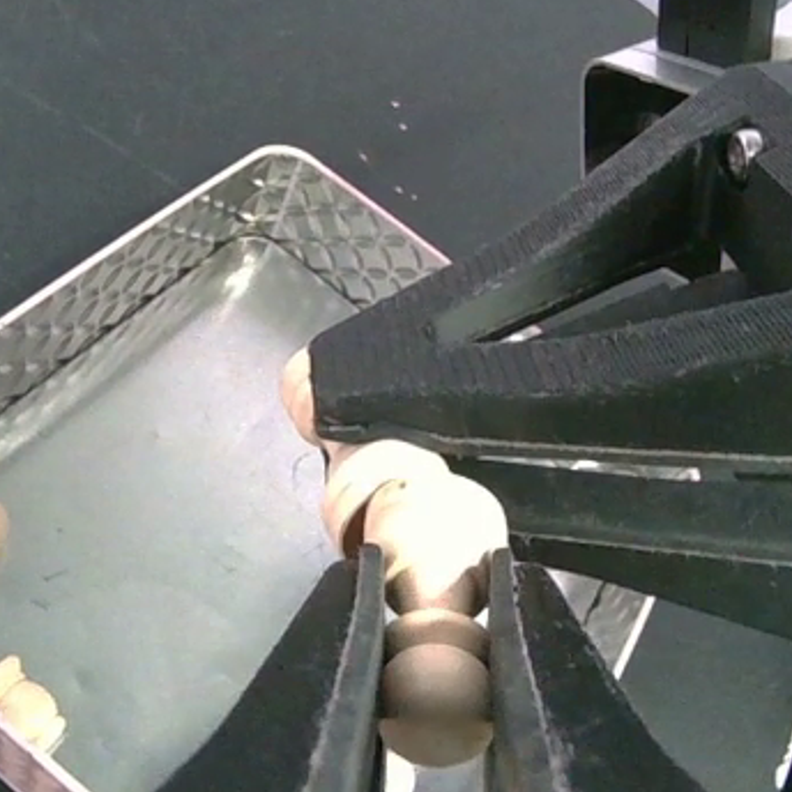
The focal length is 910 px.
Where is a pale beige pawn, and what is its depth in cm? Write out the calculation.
Position in the image: (438, 526)
Edge pixels: (376, 545), (505, 545)
Span in pixels = 505 - 376 = 129 px
Actual span ≈ 1.4 cm
Distance = focal length × actual span / span in pixels = 910 × 1.4 / 129 = 9.9 cm
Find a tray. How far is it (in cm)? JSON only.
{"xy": [116, 410], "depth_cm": 26.2}
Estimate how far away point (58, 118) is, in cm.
32.2
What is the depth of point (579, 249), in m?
0.123
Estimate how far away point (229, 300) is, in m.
0.299
